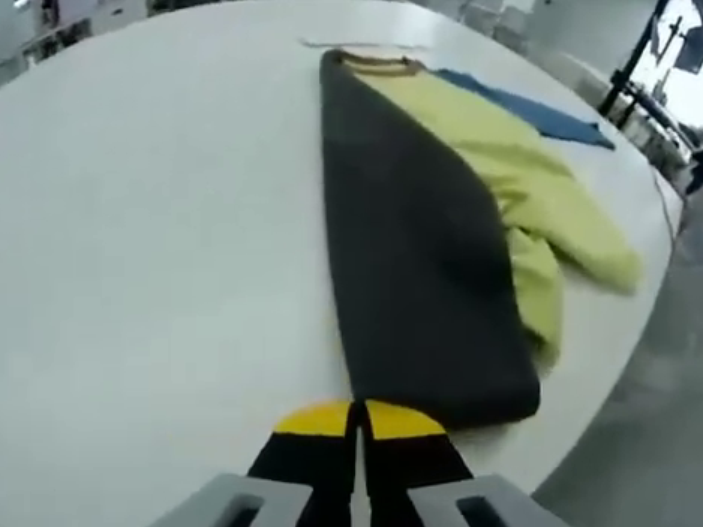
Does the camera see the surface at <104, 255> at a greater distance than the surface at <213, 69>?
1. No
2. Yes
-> 1
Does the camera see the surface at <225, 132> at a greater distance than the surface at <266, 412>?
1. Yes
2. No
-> 1
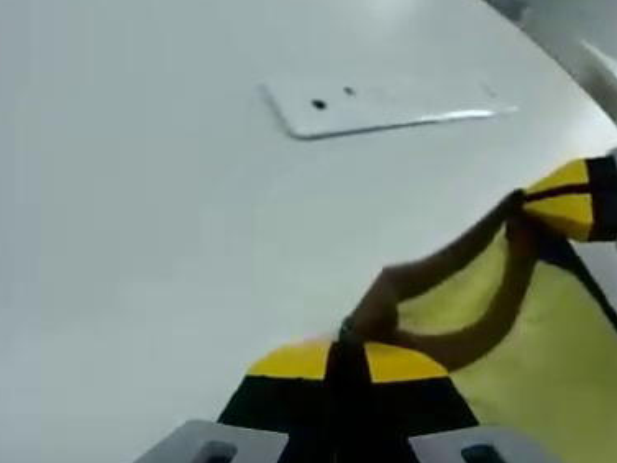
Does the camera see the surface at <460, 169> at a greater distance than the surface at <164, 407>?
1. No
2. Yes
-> 2
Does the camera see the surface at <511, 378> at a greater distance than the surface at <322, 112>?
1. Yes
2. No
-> 2
